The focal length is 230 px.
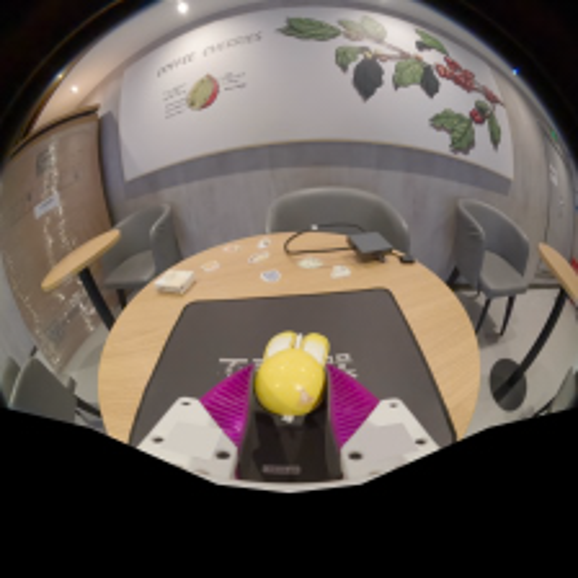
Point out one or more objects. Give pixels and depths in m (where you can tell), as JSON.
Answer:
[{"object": "dark mouse mat", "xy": [243, 328], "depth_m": 0.269}, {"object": "yellow mouse", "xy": [290, 383]}, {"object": "round wooden table", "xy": [143, 323], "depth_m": 0.290}, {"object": "fruit mural", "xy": [388, 58]}]

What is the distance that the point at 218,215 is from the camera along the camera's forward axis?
1.43 meters

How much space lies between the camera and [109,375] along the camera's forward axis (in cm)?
20.5

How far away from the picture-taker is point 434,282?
32.0 centimetres

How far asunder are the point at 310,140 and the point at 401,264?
3.400 ft

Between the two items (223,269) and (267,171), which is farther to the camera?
(267,171)

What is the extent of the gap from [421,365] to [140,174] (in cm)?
186.2

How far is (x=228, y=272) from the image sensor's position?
0.40 metres

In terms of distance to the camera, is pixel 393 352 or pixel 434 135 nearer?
pixel 393 352

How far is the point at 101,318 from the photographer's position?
906mm

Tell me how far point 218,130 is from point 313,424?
4.748 feet

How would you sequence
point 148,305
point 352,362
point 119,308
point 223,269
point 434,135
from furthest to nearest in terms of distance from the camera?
point 119,308 → point 434,135 → point 223,269 → point 148,305 → point 352,362

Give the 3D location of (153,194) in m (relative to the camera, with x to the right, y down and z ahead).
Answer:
(-1.019, -0.700, 1.360)

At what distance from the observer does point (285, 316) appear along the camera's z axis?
0.28 metres

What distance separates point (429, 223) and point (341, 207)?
0.68 metres

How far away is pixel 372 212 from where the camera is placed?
1018 mm

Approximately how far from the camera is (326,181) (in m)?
1.22

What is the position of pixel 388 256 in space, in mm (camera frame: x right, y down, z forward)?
(190, -61, 404)
